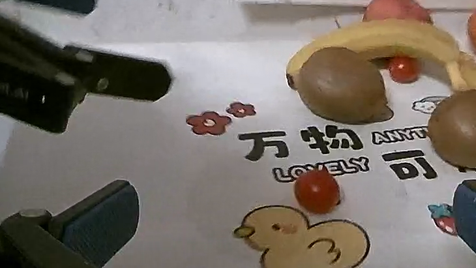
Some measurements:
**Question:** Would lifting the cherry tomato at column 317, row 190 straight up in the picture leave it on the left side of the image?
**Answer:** no

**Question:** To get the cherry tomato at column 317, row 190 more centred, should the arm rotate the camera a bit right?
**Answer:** yes

